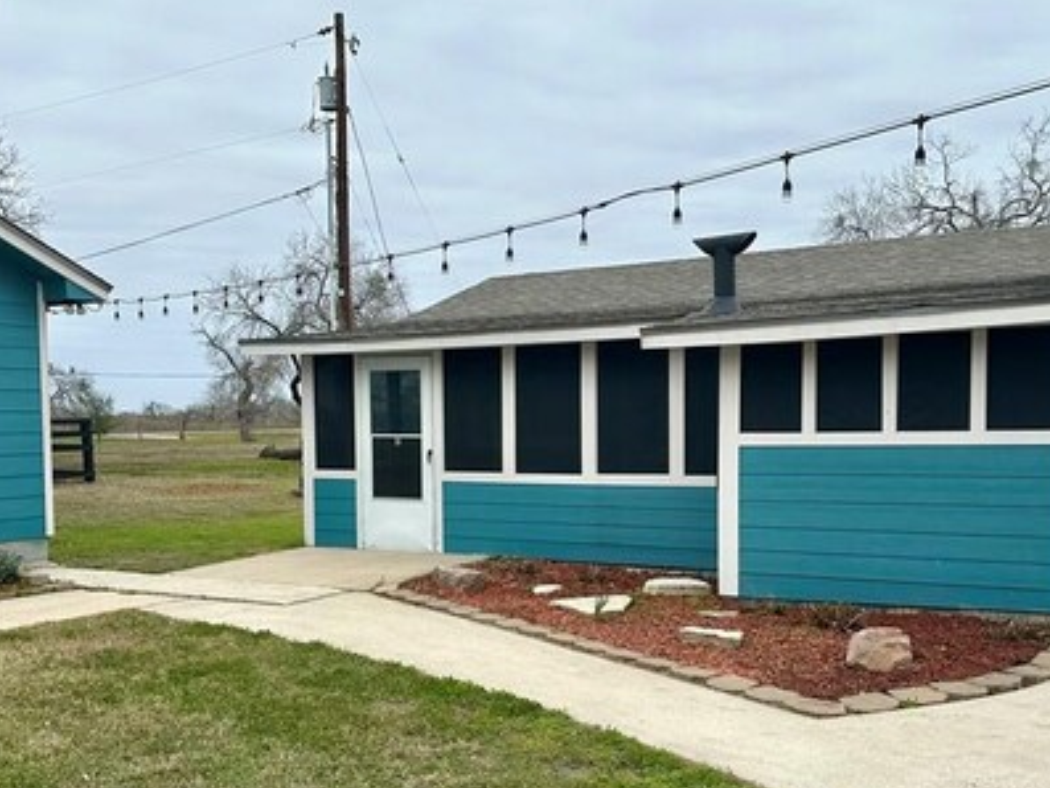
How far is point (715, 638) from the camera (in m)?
6.051
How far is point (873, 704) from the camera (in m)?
4.805
